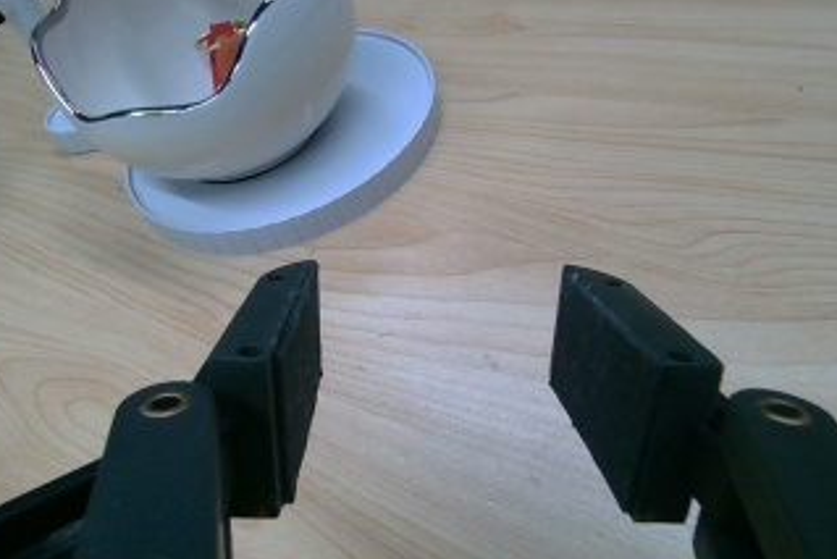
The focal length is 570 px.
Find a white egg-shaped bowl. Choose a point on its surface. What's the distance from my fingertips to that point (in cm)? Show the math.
Where the fingertips would meet: at (437, 332), depth ~ 11.2 cm
White egg-shaped bowl: at (190, 127), depth ~ 21.5 cm
Ahead = object depth - fingertip depth = 21.5 - 11.2 = 10.3 cm
Right of the fingertips ~ -8.5 cm
Down from the fingertips ~ -7.0 cm
Distance = sqrt(ahead**2 + right**2 + down**2) = sqrt(10.3**2 + (-8.5)**2 + (-7.0)**2) = 15.1 cm
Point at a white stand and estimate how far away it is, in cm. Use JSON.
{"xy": [11, 3], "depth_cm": 29.7}
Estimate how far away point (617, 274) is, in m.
0.207
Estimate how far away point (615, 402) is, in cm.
8.4
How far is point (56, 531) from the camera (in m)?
0.066
